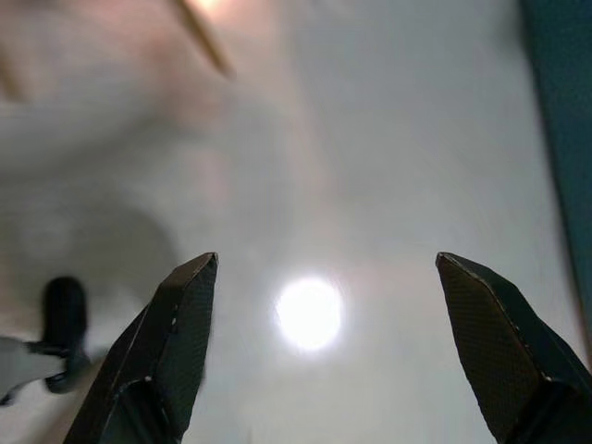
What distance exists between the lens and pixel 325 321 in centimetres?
60.4

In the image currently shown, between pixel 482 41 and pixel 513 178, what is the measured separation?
312 millimetres

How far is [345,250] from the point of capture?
2.006ft

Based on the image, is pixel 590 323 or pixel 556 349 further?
pixel 590 323

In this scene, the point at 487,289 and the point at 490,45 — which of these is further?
the point at 490,45

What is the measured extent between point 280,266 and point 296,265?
0.025m

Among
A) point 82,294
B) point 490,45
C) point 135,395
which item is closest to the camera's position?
point 135,395

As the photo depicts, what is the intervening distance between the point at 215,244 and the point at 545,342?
551 mm

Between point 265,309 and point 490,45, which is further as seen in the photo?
point 490,45

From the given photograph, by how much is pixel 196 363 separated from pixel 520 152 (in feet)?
2.868

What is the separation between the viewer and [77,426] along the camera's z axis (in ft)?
0.201

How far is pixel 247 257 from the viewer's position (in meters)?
0.594

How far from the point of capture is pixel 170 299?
0.080 m

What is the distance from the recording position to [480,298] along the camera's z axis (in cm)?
8.5

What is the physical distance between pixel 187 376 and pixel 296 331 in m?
0.541

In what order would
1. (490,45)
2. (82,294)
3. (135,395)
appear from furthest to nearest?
1. (490,45)
2. (82,294)
3. (135,395)

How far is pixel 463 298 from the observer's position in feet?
0.308

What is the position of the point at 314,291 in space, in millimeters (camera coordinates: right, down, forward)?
(30, 123, 604)

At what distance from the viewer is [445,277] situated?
0.106 m

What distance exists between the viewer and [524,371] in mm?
69

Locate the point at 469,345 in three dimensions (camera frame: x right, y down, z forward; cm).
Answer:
(4.2, 3.1, 9.0)

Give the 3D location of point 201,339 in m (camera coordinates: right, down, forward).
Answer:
(-0.023, 0.030, 0.091)
